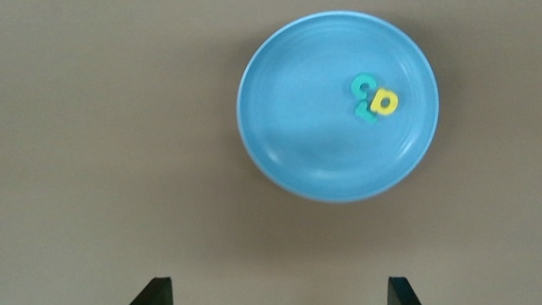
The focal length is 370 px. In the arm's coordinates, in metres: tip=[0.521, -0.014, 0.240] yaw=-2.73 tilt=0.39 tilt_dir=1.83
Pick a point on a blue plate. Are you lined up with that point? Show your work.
Blue plate: pixel (337, 97)
Where the gripper would land: (307, 100)
Offset right in the picture ≈ 0.031 m
Offset up in the picture ≈ 0.003 m
Picture right, in the arm's axes = (cos(yaw), sin(yaw)) = (cos(-2.73), sin(-2.73)) = (-0.916, -0.400)
Picture up, in the arm's axes = (-sin(yaw), cos(yaw)) = (0.400, -0.916)
Move = offset right × picture right + offset up × picture up = 0.031 × (-0.916, -0.400) + 0.003 × (0.400, -0.916) = (-0.027, -0.015) m
Goal = tip + move = (0.521, -0.014) + (-0.027, -0.015) = (0.494, -0.029) m
Length of the move = √((-0.027)² + (-0.015)²) = 0.031 m
Lined up (within 0.02 m)? 0.031 ≥ 0.02, so no
